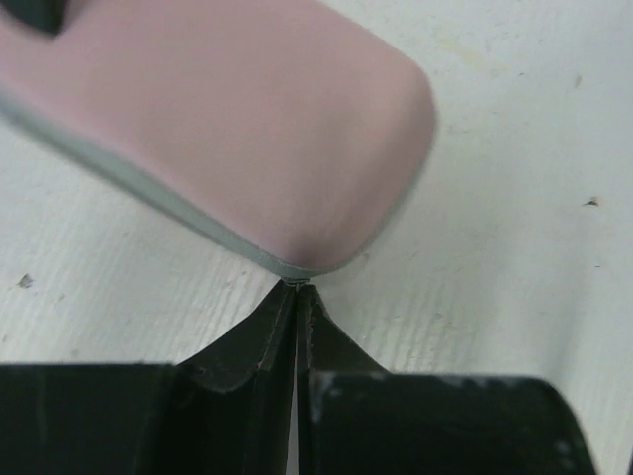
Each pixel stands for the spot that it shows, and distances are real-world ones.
From the spot at pixel <234, 389> to the spot at pixel <126, 325> it is 121 mm.
Along the camera's viewing axis, the spot at pixel <125, 236> is 154 mm out.
The depth of the spot at pixel <506, 271> is 158 mm.
The camera's distance to the spot at pixel <550, 205> comes out to 163 mm.
Measured point to point, the spot at pixel <62, 256> and the spot at pixel <125, 236> are 23 mm apart.
